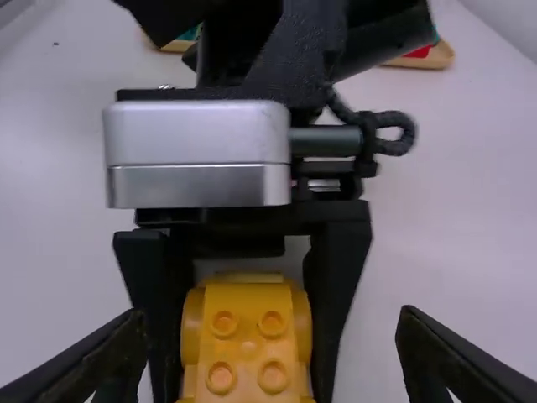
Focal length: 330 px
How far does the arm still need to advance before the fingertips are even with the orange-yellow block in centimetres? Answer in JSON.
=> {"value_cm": 0.9}
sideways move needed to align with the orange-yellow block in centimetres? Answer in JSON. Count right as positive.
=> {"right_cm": -0.8}
